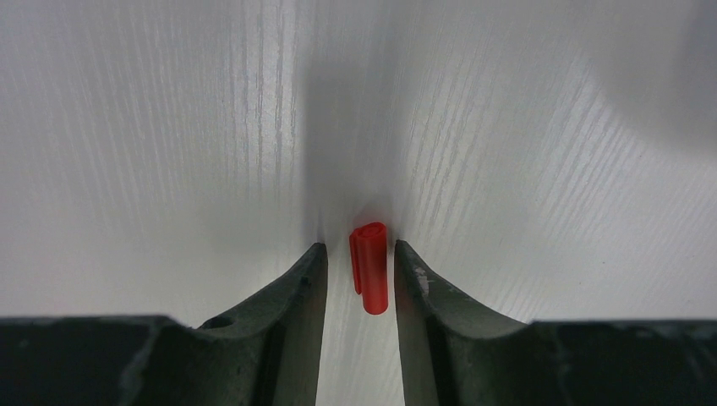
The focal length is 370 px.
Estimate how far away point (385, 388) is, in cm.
19.4
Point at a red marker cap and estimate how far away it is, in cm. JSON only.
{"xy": [367, 238], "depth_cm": 13.7}
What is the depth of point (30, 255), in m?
0.149
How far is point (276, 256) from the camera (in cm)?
15.0
